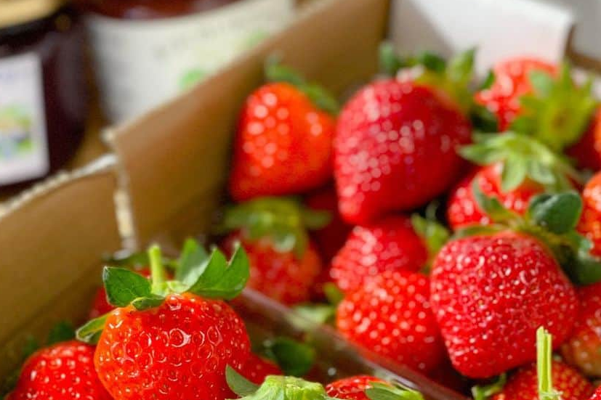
<question>i need the depth for the jar label at (177, 49)
Reply in plain English.</question>
<answer>Approximately 57.2 centimetres.</answer>
